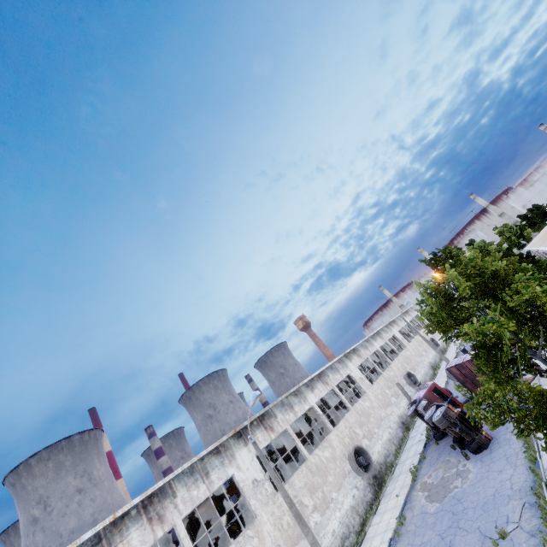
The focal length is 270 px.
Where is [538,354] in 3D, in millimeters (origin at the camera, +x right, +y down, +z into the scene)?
(8028, 2443, 8273)

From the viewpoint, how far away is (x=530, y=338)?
357 inches

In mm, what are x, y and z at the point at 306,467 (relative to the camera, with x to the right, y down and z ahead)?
(2423, 14319, 20141)

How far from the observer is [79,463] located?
78125 millimetres

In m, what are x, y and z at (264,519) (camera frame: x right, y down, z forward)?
(-0.54, 14.71, 16.38)

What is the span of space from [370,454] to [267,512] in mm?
11688

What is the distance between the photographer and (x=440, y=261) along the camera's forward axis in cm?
951

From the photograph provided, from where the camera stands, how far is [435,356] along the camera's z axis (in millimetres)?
47219

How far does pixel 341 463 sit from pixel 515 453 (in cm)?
1203

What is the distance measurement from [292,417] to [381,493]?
28.8ft

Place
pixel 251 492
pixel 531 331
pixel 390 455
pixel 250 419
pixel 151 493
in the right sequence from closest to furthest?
pixel 531 331 → pixel 151 493 → pixel 251 492 → pixel 250 419 → pixel 390 455

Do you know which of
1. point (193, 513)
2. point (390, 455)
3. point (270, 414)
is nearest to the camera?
point (270, 414)

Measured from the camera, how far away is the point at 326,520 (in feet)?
59.7

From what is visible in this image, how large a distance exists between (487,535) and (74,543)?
17352 mm

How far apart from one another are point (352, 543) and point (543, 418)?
17353 millimetres

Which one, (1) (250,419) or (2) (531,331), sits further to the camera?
(1) (250,419)

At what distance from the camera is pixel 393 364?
3784 centimetres

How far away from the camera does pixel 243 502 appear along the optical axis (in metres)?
32.6

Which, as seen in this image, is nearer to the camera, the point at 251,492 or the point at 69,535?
the point at 251,492

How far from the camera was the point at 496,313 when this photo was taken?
19.4 meters

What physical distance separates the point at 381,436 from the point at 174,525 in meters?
20.0

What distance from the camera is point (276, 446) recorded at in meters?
40.0

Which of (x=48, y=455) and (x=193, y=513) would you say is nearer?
(x=193, y=513)
